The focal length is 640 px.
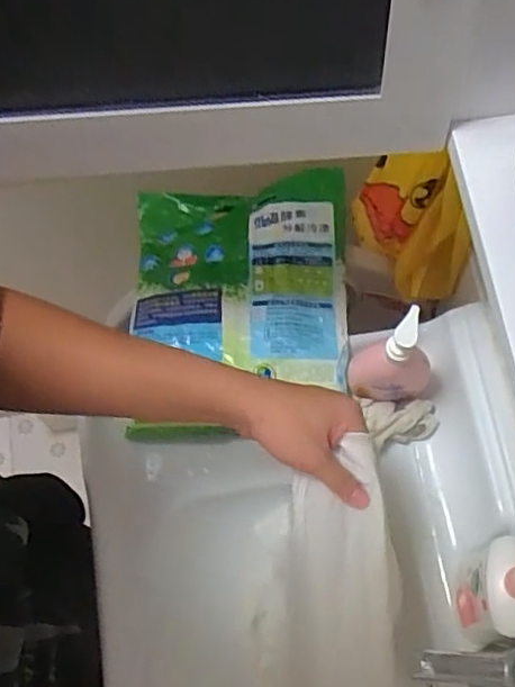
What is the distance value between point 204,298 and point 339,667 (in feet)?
1.461

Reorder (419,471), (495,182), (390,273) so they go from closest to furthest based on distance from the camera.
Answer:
(495,182), (419,471), (390,273)

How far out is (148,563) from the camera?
2.488ft

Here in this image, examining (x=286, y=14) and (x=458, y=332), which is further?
(x=458, y=332)

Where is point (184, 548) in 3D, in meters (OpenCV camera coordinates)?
(-0.089, 0.251, 0.762)

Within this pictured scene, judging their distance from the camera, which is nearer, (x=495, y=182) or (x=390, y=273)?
(x=495, y=182)

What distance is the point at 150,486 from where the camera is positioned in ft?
2.487

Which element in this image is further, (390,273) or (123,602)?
(390,273)

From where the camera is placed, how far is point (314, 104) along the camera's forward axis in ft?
1.493

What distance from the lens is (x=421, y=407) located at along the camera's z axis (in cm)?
72.2

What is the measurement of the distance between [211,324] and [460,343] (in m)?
0.283

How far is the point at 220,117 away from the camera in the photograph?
0.465 meters

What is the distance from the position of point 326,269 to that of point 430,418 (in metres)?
0.209

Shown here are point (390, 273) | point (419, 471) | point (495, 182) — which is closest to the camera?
point (495, 182)

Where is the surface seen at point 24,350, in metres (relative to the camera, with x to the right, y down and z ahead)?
(-0.167, 0.010, 0.494)

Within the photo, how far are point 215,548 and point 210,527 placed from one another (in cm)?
2.6

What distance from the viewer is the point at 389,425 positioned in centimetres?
72.3

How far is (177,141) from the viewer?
1.588 feet

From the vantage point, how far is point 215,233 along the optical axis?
0.828 meters

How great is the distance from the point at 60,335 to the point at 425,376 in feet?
1.268

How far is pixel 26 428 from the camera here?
62.04 inches

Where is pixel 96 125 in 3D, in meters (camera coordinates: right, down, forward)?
(-0.101, -0.133, 0.469)

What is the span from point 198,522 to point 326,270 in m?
0.332
